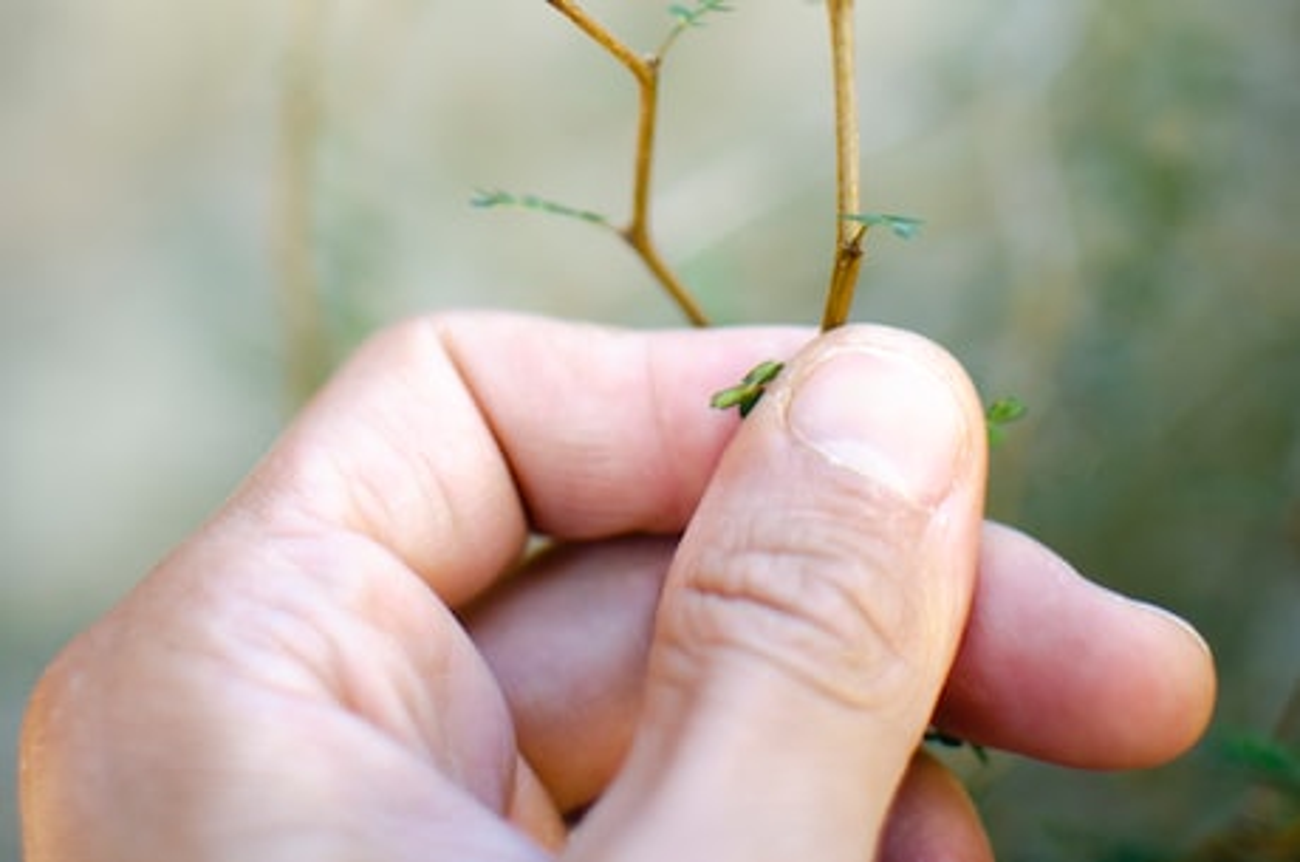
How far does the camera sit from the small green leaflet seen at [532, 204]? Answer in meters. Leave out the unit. 0.208
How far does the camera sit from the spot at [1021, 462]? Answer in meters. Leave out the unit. 0.307
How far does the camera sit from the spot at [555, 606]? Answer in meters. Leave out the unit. 0.237
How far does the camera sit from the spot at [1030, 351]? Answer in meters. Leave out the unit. 0.308
